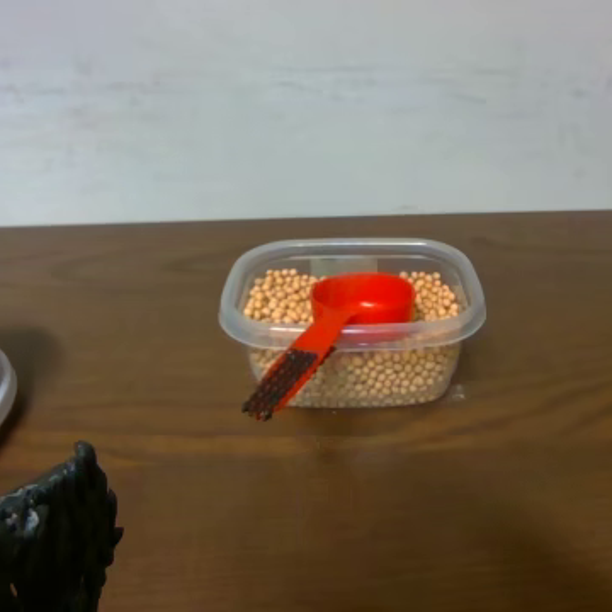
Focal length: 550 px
(1) Moving forward 52 cm along where it's aimed, does the hand stay short of the red scoop at (368, 298)?
A) No
B) Yes
Solution: A
(2) Looking at the image, how far left or right of the fingertips is the red scoop at (368, 298)? I need it in cm.
Solution: 0.4 cm to the left
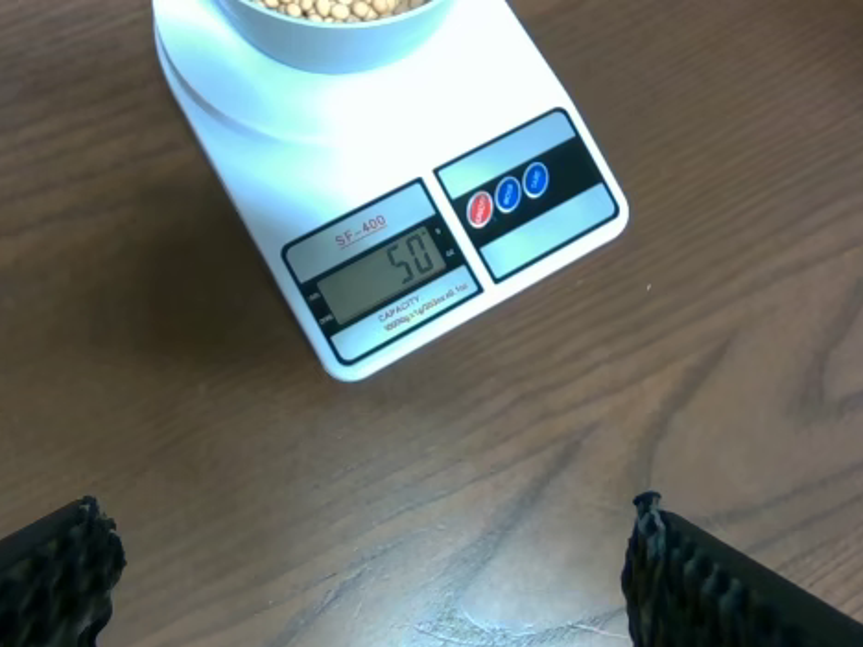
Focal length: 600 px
(3) Moving forward 8 cm along where it's aimed, does the hand stay short of the display at (402, 264)?
A) Yes
B) No
Solution: A
(4) Looking at the image, how far left or right of the fingertips is the bowl at (318, 47)?
A) 2.0 cm to the left
B) 2.0 cm to the right
Solution: A
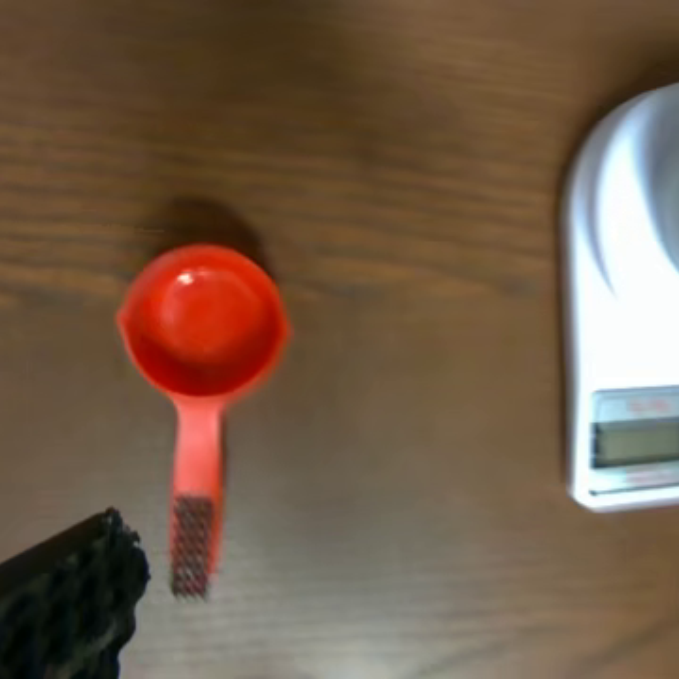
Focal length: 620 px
(5) Moving forward 30 cm along where it's aimed, does the hand stay short of the scoop at (202, 323)?
A) No
B) Yes
Solution: A
(6) Looking at the image, how far left or right of the fingertips is the display at (647, 442)?
A) 12.0 cm to the left
B) 12.0 cm to the right
Solution: B
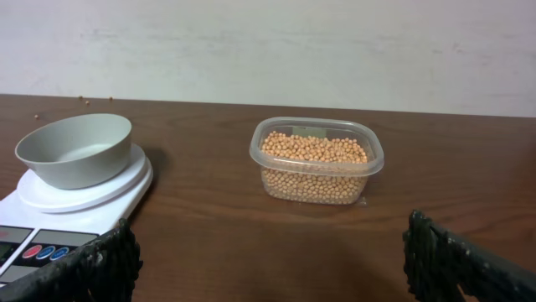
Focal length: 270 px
(7) Moving forward 50 cm along where it's aimed, does the hand stay short of the bowl at (75, 151)?
A) No
B) Yes
Solution: A
(8) Looking at the image, how far left or right of the fingertips is the scale at (54, 218)?
A) 23.0 cm to the left
B) 23.0 cm to the right
Solution: A
